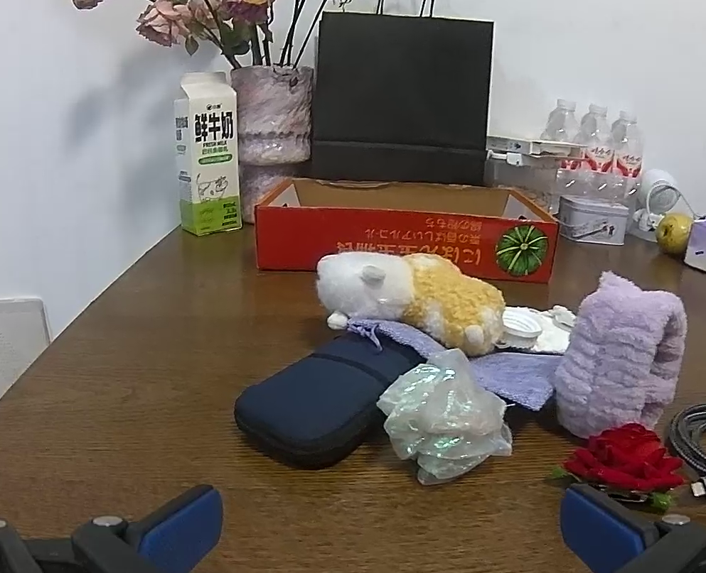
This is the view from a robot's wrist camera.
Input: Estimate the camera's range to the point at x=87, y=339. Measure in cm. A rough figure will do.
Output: 42 centimeters
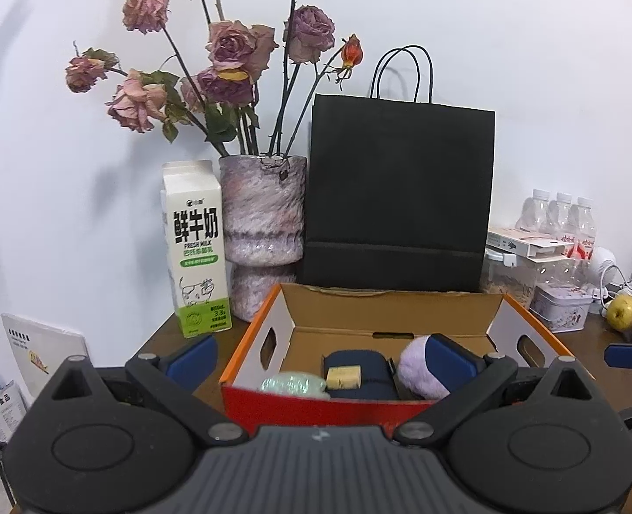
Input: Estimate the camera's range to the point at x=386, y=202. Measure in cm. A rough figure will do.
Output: 42 centimeters
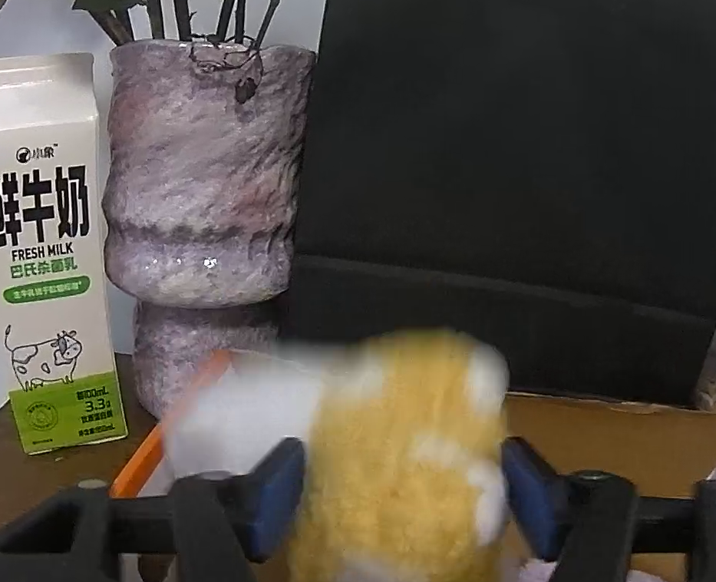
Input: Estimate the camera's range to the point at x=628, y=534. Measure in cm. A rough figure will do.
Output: 8 centimeters
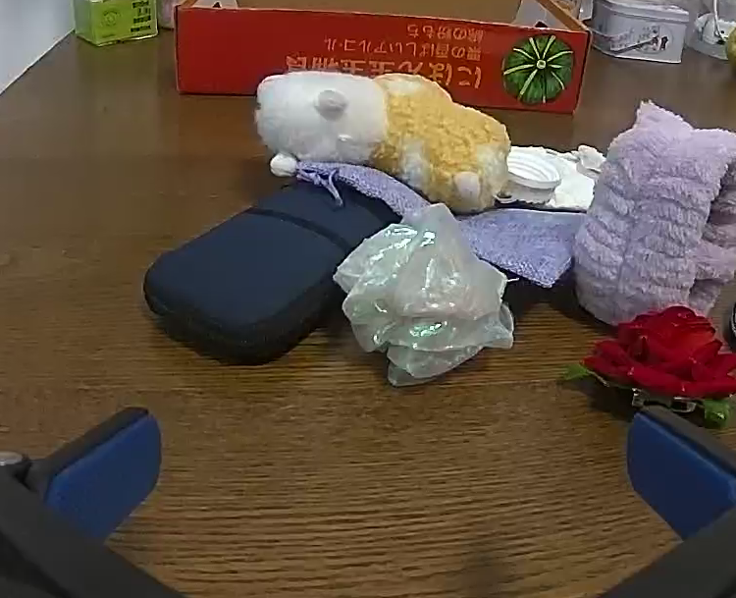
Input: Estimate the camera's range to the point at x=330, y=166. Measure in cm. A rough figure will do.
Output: 36 centimeters
